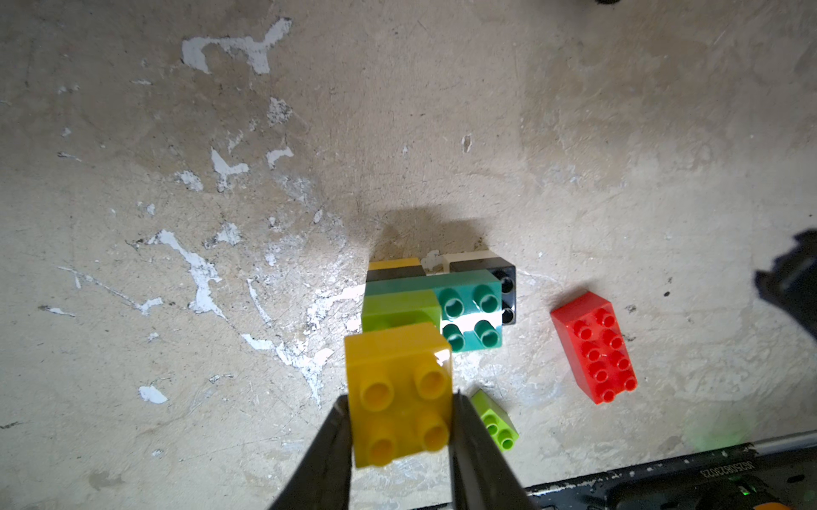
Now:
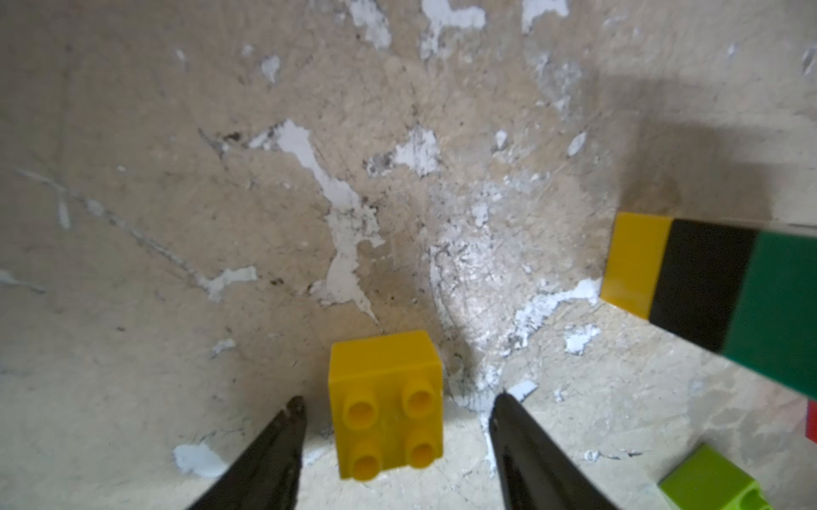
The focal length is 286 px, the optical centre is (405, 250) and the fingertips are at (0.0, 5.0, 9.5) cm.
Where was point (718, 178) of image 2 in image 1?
[423, 220]
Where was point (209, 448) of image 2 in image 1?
[155, 388]
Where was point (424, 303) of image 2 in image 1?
[251, 308]
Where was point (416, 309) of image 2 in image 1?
[247, 312]
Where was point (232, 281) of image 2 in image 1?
[151, 305]
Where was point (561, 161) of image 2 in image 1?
[311, 226]
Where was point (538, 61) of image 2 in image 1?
[283, 180]
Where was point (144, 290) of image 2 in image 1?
[113, 312]
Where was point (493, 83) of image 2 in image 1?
[260, 195]
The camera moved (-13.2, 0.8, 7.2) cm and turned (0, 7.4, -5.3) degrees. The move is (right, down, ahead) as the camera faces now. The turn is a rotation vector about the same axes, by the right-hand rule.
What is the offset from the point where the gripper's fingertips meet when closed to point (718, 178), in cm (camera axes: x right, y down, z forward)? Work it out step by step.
In image 1: (423, 220)
Lens distortion: small
With the camera's turn undone = (423, 220) rotated by (0, -7.4, 5.3) degrees = (389, 220)
Disparity in x = 389 - 718 = -329 px
Pixels from centre = 389 - 405 = -16 px
Depth = (focal length · move right - pixels from centre · move ahead) / disparity = (286 · (-13.2) - (-16) · 7.2) / (-329) = (-3775.2 - (-115.2)) / (-329) = -3660 / (-329) = 11.1 cm
Right of the camera ≈ 12.2 cm
Down from the camera ≈ -2.6 cm
Offset = (right, down, depth) - fingertips = (12.2, -2.6, 11.1) - (0.0, 5.0, 9.5) = (12.2, -7.6, 1.6) cm
Between the fingers? no
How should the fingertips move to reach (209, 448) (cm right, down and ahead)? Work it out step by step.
In image 1: (155, 388)
Lens distortion: small
With the camera's turn undone = (155, 388) rotated by (0, -7.4, 5.3) degrees = (67, 379)
Disparity in x = 67 - 209 = -142 px
Pixels from centre = 67 - 405 = -338 px
Depth = (focal length · move right - pixels from centre · move ahead) / disparity = (286 · (-13.2) - (-338) · 7.2) / (-142) = (-3775.2 - (-2433.6)) / (-142) = -1341.6 / (-142) = 9.4 cm
Right of the camera ≈ -6.4 cm
Down from the camera ≈ 6.1 cm
Offset = (right, down, depth) - fingertips = (-6.4, 6.1, 9.4) - (0.0, 5.0, 9.5) = (-6.4, 1.1, -0.1) cm
Between the fingers? no
